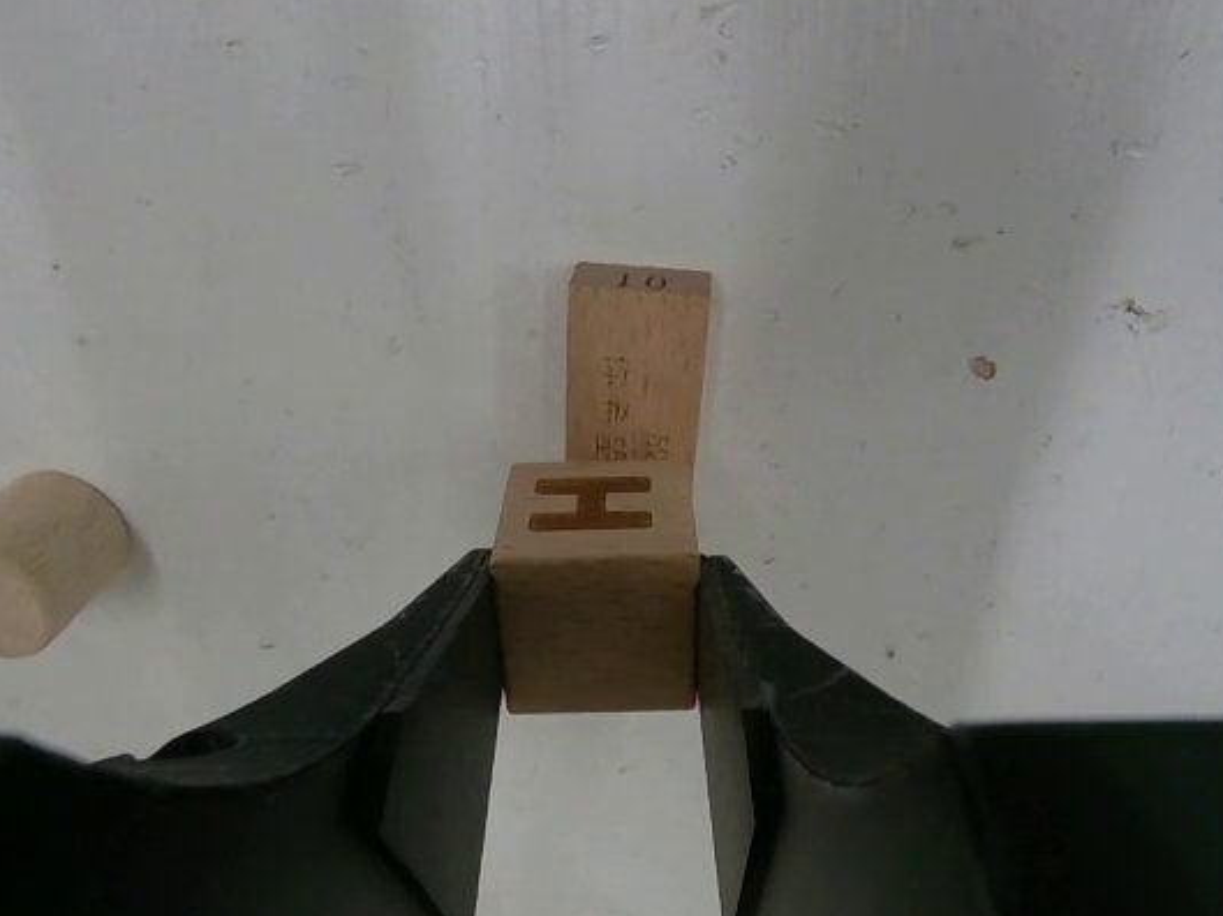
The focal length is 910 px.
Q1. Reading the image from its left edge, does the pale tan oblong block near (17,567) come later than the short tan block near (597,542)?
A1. No

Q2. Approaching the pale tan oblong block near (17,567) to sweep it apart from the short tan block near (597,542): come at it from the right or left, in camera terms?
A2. Right

